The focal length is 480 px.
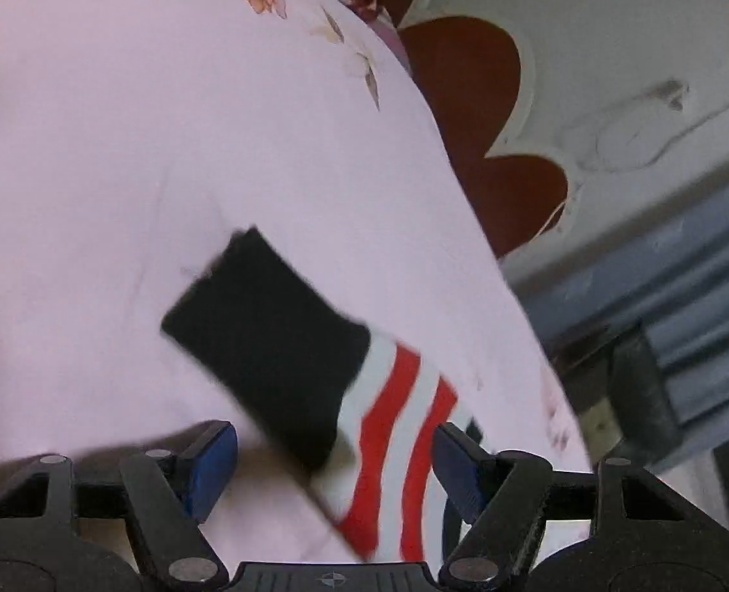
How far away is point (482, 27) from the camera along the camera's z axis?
1.605 meters

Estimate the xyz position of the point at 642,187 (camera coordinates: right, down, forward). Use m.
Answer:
(0.942, -0.376, 1.409)

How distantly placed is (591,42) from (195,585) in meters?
1.898

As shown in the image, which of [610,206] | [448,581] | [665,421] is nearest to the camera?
[448,581]

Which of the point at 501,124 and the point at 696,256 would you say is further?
the point at 501,124

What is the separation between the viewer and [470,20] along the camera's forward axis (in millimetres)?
1623

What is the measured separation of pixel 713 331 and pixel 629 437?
17.65 inches

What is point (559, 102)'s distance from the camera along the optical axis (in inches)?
59.51

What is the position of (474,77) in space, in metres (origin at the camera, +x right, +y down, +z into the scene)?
(0.412, -0.806, 1.620)

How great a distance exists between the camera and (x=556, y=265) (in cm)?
153.6

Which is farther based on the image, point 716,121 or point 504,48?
point 504,48

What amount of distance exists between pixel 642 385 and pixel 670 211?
24.04 inches

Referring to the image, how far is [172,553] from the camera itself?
6.2 cm

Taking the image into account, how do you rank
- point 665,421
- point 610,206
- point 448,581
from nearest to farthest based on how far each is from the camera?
point 448,581 → point 665,421 → point 610,206

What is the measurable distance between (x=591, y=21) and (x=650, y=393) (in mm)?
1311

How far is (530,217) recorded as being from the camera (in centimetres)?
156.1

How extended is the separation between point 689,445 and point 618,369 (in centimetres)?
43.5

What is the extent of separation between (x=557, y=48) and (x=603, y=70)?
7.35 inches

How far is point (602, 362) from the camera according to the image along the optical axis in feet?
4.076

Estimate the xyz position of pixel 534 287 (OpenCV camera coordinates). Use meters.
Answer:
(0.576, -0.034, 1.567)

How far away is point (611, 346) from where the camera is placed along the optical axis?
51.07 inches

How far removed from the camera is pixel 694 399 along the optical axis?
1.244 m
